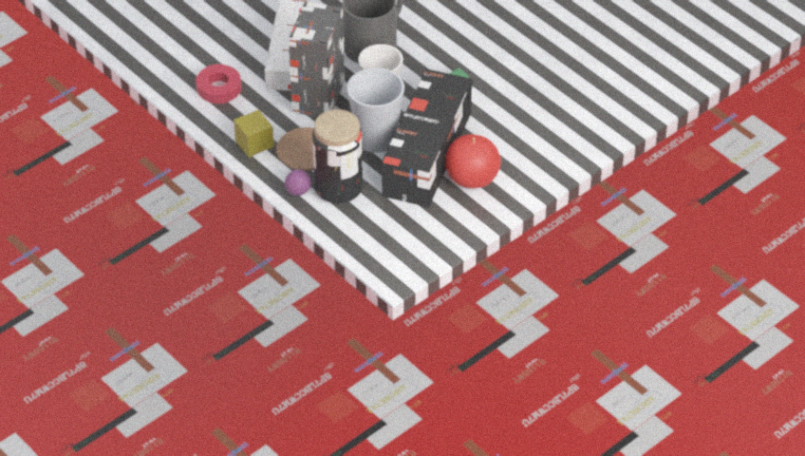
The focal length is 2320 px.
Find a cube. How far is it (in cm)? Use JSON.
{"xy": [253, 133], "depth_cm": 353.9}
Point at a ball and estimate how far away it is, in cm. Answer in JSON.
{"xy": [297, 182], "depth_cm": 348.1}
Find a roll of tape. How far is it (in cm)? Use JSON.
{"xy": [218, 76], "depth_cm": 367.6}
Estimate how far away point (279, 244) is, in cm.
463.3
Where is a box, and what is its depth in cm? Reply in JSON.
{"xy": [426, 138], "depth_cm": 348.7}
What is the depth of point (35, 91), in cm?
494.0
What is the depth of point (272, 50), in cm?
367.2
